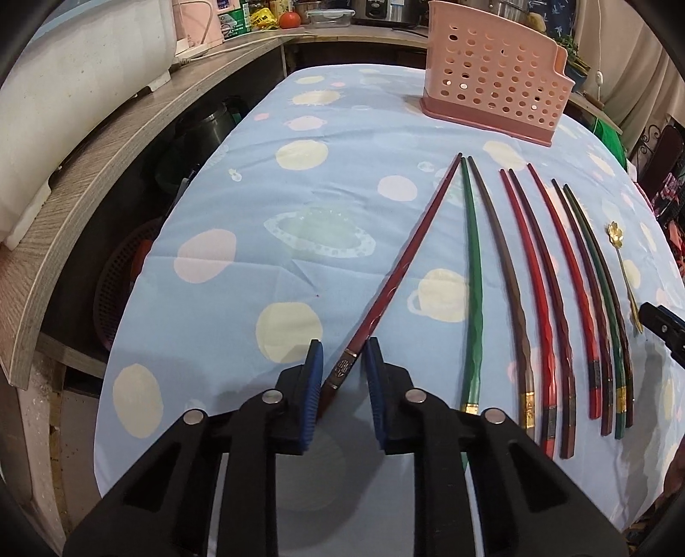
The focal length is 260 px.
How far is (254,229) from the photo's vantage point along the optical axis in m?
0.17

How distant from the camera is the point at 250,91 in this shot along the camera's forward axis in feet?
1.65

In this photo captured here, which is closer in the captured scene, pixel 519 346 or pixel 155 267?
pixel 519 346

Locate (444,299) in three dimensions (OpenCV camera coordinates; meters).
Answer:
(0.057, 0.012, 0.141)

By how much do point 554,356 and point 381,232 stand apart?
0.14 metres

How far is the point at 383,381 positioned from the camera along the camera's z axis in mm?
89

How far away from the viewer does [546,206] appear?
179 mm

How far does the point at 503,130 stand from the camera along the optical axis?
0.787 ft

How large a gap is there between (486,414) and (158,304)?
0.19m

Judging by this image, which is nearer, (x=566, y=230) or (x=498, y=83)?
(x=566, y=230)

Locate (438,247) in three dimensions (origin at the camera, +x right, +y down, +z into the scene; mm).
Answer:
(60, -19, 159)

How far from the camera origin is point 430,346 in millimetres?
128

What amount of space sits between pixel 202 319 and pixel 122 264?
1.480 ft

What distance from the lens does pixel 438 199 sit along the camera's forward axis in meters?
0.18

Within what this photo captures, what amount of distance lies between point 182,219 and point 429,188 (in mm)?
198

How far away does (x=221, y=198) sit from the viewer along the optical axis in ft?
0.62

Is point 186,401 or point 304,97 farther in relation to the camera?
point 304,97
